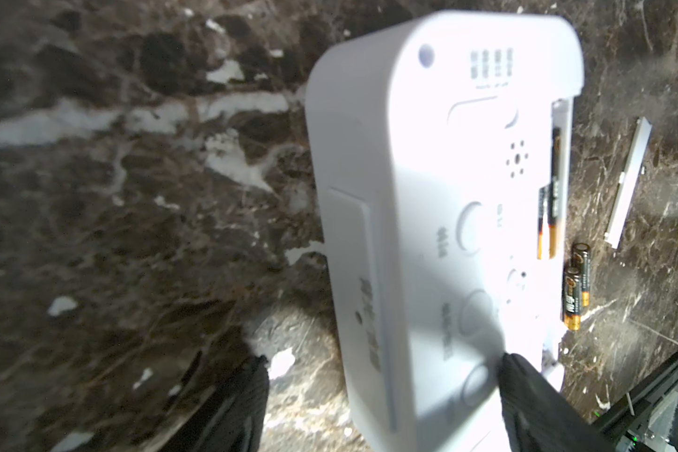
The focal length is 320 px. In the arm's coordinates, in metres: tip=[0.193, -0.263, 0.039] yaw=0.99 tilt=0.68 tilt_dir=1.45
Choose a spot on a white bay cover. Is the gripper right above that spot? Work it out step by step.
White bay cover: pixel (628, 189)
Where the gripper would land: (378, 368)
Error right in the picture ~ 0.256 m
Error up in the picture ~ 0.020 m
Picture right, in the arm's axes = (cos(yaw), sin(yaw)) = (cos(0.99), sin(0.99)) = (0.549, 0.836)
Picture up, in the arm's axes = (-sin(yaw), cos(yaw)) = (-0.836, 0.549)
Move = error right * picture right + error up * picture up = 0.256 * (0.549, 0.836) + 0.020 * (-0.836, 0.549) = (0.124, 0.225) m
Target = tip + move = (0.193, -0.263) + (0.124, 0.225) = (0.317, -0.038) m
Distance to move = sqrt(0.124**2 + 0.225**2) = 0.257 m
Lined up (within 0.02 m)? 0.257 >= 0.02, so no
